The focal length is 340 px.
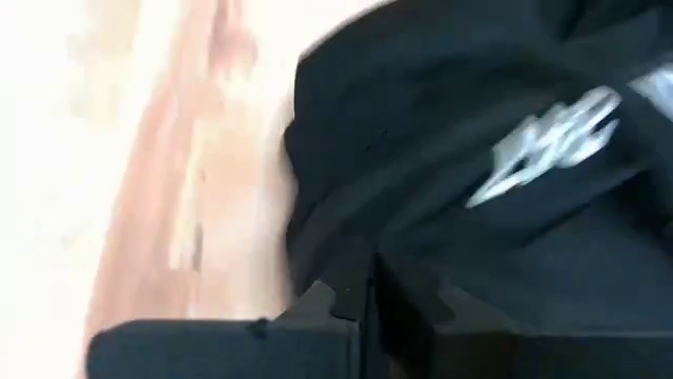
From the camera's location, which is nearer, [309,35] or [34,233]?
[34,233]

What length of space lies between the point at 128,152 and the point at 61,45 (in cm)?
8.4

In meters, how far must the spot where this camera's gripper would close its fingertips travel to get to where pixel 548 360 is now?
0.07

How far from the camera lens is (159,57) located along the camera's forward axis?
0.23m

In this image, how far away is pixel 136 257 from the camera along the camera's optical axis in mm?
204

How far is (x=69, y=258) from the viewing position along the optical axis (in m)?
0.20

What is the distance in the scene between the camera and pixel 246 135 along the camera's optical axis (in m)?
0.23

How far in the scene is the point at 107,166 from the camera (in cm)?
21.0

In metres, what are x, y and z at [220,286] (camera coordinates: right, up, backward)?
(-0.073, -0.059, -0.211)

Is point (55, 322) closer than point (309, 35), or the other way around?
point (55, 322)

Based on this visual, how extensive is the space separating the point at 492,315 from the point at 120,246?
8.39 inches

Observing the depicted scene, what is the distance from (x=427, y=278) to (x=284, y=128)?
0.19m

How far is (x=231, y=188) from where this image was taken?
8.83 inches

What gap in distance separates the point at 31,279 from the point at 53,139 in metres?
0.08

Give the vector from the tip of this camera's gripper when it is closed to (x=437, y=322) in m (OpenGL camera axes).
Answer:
(0.006, -0.004, 0.052)

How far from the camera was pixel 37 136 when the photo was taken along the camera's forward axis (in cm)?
20.5

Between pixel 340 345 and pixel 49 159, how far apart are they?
246 mm

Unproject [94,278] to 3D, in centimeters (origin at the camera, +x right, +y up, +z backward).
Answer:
(-14.2, -5.1, -19.7)

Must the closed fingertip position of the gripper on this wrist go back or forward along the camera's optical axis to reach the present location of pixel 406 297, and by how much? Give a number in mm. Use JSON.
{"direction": "back", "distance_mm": 39}

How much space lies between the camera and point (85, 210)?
0.20 m

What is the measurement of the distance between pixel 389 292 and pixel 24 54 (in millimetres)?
270

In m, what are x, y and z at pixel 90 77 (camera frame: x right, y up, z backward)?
(-0.160, 0.074, -0.219)

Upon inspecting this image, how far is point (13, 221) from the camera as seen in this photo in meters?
0.19

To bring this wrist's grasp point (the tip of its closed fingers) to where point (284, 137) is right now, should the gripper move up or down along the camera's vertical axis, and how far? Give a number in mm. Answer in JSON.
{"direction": "up", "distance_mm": 55}
